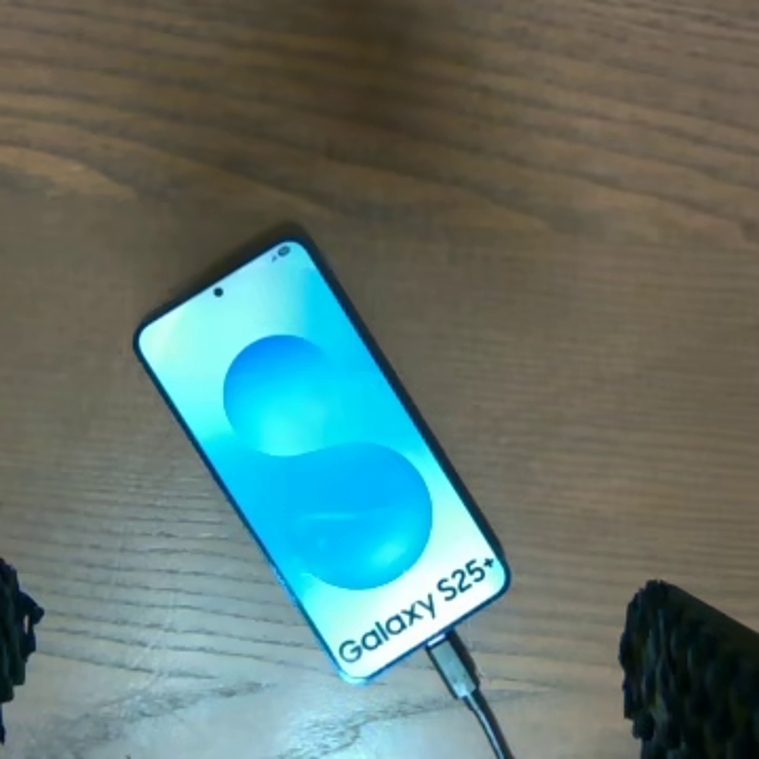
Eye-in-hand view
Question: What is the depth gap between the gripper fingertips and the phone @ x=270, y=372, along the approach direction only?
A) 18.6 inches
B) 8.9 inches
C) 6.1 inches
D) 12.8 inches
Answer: C) 6.1 inches

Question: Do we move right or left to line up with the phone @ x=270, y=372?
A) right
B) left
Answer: B) left

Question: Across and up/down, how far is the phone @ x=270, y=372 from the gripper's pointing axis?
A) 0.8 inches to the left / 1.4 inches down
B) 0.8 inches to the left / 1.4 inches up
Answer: A) 0.8 inches to the left / 1.4 inches down

